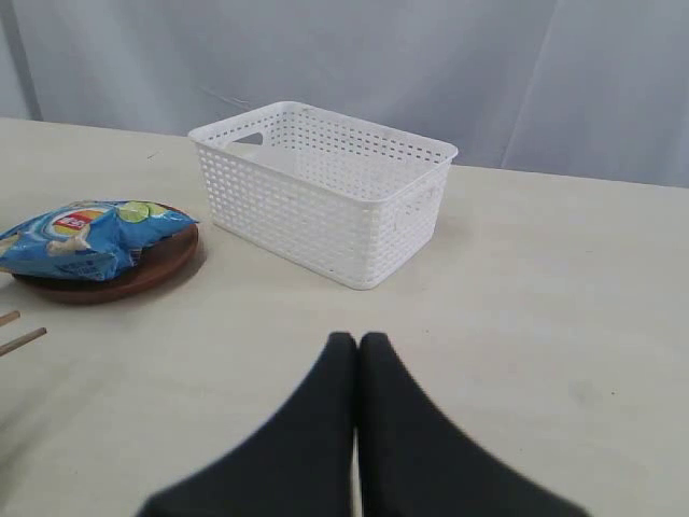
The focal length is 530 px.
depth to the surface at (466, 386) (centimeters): 36.5
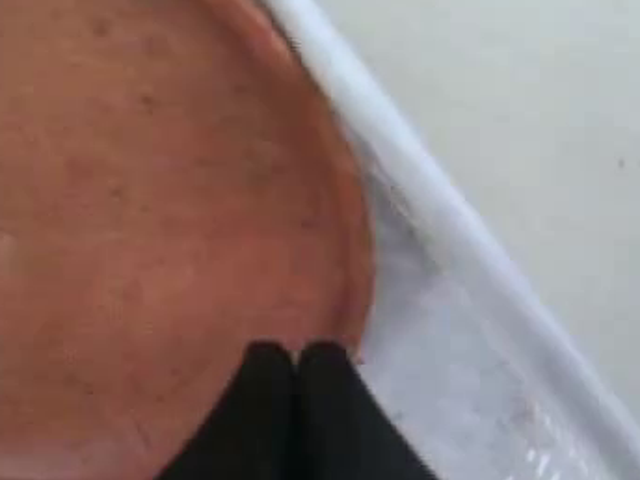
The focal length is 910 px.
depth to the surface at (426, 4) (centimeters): 18.5
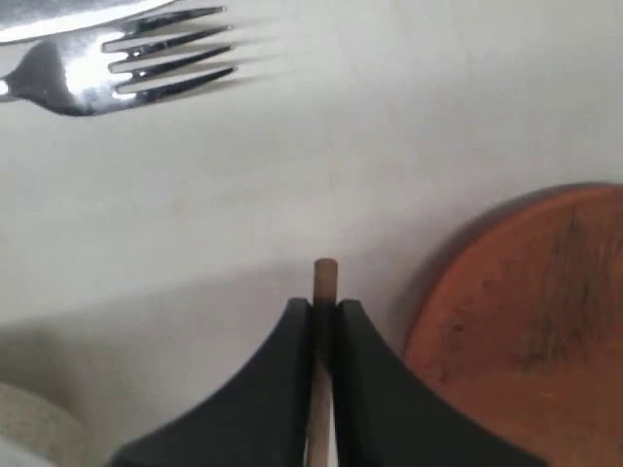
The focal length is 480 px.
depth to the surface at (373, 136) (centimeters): 16.7
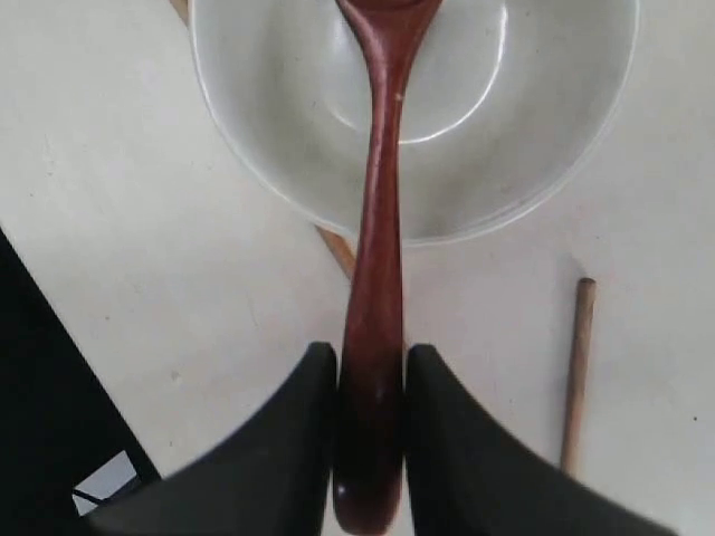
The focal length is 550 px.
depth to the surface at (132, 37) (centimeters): 20.9
